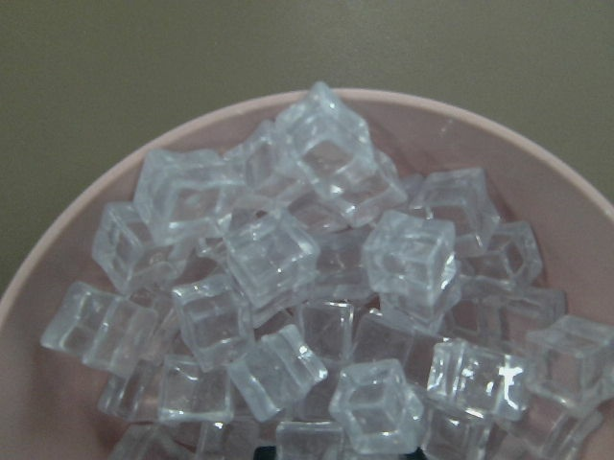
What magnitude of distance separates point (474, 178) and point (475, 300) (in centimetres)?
4.5

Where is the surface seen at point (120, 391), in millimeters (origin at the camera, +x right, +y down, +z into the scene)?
(-68, 57, 161)

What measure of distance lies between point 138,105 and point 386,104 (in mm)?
155

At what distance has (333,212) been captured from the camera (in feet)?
0.513

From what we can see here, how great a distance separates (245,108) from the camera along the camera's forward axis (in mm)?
139

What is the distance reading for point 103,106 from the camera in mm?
238

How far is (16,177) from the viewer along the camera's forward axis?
0.758 ft

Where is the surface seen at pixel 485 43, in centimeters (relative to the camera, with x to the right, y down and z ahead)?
(9.8, -10.4, 24.5)

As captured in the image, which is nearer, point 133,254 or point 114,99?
point 133,254

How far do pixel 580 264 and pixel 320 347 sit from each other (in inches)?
3.56

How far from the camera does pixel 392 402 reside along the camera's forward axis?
0.143 meters

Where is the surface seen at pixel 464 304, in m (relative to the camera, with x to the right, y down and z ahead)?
(0.058, 0.026, 0.164)

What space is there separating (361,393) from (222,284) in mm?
59

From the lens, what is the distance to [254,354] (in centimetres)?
15.5

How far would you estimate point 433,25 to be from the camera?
9.73 inches

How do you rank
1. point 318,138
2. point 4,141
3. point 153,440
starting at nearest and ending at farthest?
point 318,138 < point 153,440 < point 4,141

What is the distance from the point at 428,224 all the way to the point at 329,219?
0.034m

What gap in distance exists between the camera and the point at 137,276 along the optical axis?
14.6 centimetres

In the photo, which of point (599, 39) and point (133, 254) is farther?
point (599, 39)

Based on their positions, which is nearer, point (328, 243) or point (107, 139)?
point (328, 243)

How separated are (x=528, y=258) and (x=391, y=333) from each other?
0.054 metres

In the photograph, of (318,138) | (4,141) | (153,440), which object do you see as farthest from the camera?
(4,141)

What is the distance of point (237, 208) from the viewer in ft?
0.483
